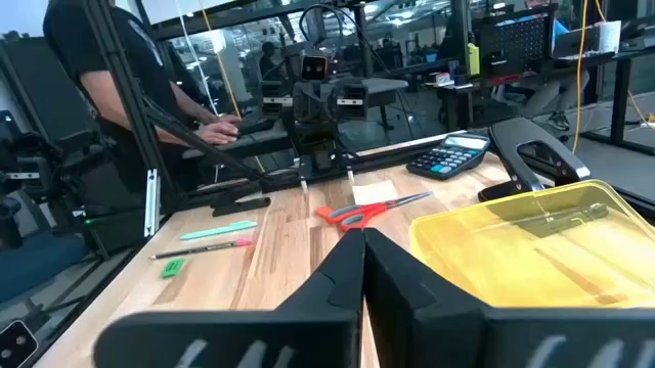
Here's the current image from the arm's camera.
Estimate the straight-line distance from the gripper tips to the yellow case at pixel (x=547, y=248). No need to be exact. Tell me briefly.
=> Roughly 37 cm.
